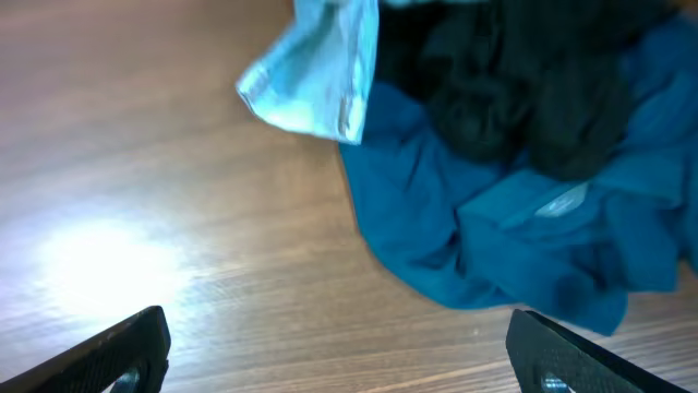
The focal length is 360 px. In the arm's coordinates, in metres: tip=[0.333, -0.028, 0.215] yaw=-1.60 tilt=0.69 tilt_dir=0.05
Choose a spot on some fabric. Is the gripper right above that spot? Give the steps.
Fabric: at (303, 86)
Where the gripper would land: (362, 301)
Error right in the picture ≈ -0.059 m
Error up in the picture ≈ 0.208 m
Picture right, in the arm's axes = (cos(yaw), sin(yaw)) = (cos(-1.60), sin(-1.60)) = (-0.029, -1.000)
Picture up, in the arm's axes = (-sin(yaw), cos(yaw)) = (1.000, -0.029)
Move = error right × picture right + error up × picture up = -0.059 × (-0.029, -1.000) + 0.208 × (1.000, -0.029) = (0.210, 0.053) m
New position = tip + move = (0.333, -0.028) + (0.210, 0.053) = (0.543, 0.025) m
Distance to move = √(0.210² + 0.053²) = 0.217 m
Lined up (within 0.02 m)? 0.217 ≥ 0.02, so no
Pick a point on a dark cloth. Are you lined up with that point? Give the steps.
Dark cloth: at (507, 66)
Where the gripper would land: (362, 301)
Error right in the picture ≈ 0.116 m
Error up in the picture ≈ 0.180 m
Picture right, in the arm's axes = (cos(yaw), sin(yaw)) = (cos(-1.60), sin(-1.60)) = (-0.029, -1.000)
Picture up, in the arm's axes = (-sin(yaw), cos(yaw)) = (1.000, -0.029)
Move = error right × picture right + error up × picture up = 0.116 × (-0.029, -1.000) + 0.180 × (1.000, -0.029) = (0.177, -0.121) m
New position = tip + move = (0.333, -0.028) + (0.177, -0.121) = (0.510, -0.149) m
Distance to move = √(0.177² + (-0.121)²) = 0.214 m
Lined up (within 0.02 m)? 0.214 ≥ 0.02, so no
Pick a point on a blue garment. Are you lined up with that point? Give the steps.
Blue garment: at (493, 235)
Where the gripper would land: (362, 301)
Error right in the picture ≈ 0.110 m
Error up in the picture ≈ 0.055 m
Picture right, in the arm's axes = (cos(yaw), sin(yaw)) = (cos(-1.60), sin(-1.60)) = (-0.029, -1.000)
Picture up, in the arm's axes = (-sin(yaw), cos(yaw)) = (1.000, -0.029)
Move = error right × picture right + error up × picture up = 0.110 × (-0.029, -1.000) + 0.055 × (1.000, -0.029) = (0.052, -0.112) m
New position = tip + move = (0.333, -0.028) + (0.052, -0.112) = (0.385, -0.140) m
Distance to move = √(0.052² + (-0.112)²) = 0.123 m
Lined up (within 0.02 m)? 0.123 ≥ 0.02, so no
